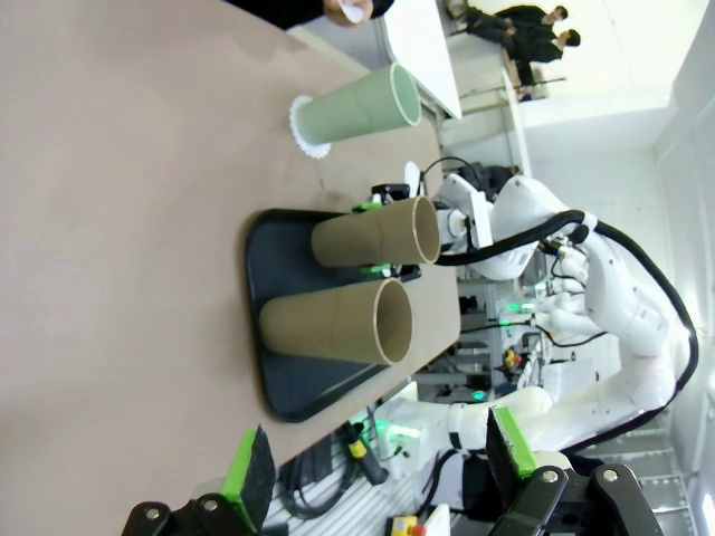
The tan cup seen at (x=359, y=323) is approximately 7.1 cm in width.
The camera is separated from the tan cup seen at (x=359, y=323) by 36.5 cm.
